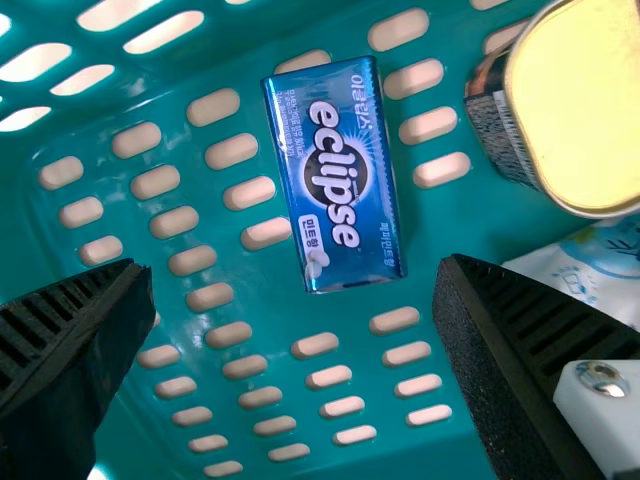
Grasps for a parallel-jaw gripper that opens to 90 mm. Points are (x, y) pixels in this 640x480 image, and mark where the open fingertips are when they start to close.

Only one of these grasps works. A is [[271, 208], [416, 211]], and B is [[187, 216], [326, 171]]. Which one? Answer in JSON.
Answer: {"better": "A", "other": "finger_hits_object"}

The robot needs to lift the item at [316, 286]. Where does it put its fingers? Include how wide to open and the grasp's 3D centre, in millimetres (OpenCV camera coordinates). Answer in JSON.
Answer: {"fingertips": [[260, 191], [418, 161]], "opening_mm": 62, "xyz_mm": [7, -22, 152]}

